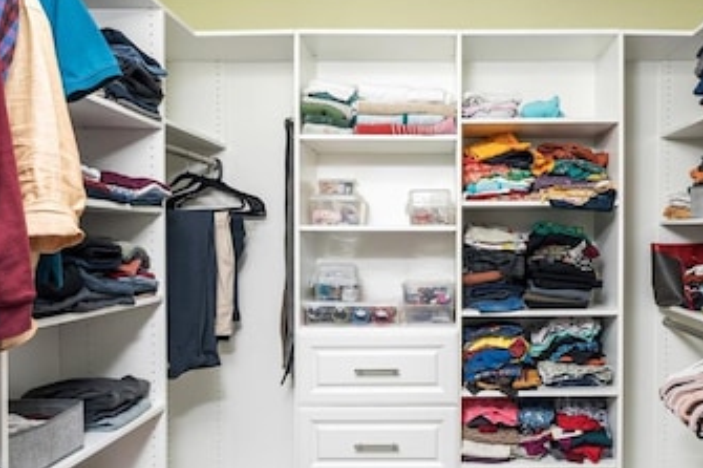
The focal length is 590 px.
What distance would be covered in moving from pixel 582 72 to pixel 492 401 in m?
1.43

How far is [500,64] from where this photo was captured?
246 cm

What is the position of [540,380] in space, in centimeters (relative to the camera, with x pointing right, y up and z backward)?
(72, -56, -212)

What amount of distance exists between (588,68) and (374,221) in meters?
1.13

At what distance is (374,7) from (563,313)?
4.96 ft

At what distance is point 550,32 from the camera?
6.96 ft

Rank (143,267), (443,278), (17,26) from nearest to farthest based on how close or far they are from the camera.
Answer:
1. (17,26)
2. (143,267)
3. (443,278)

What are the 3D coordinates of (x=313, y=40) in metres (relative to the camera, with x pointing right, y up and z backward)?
(-0.13, 0.76, -2.37)

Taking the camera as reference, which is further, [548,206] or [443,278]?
[443,278]

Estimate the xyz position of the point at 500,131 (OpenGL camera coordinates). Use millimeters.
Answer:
(601, 408, -2272)

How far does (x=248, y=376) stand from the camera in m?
2.61

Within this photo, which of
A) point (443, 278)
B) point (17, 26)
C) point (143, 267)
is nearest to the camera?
point (17, 26)

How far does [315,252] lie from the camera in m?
2.53

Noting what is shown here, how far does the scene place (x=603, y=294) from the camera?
7.21 feet

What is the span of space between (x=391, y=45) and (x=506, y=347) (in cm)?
126

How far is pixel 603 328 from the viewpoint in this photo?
216 centimetres

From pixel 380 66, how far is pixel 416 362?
4.11 ft

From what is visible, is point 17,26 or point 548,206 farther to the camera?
point 548,206

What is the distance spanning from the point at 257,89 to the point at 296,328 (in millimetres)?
1071

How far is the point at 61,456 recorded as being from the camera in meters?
1.60

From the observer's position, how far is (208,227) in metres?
2.22

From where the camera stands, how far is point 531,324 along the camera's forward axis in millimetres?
2220
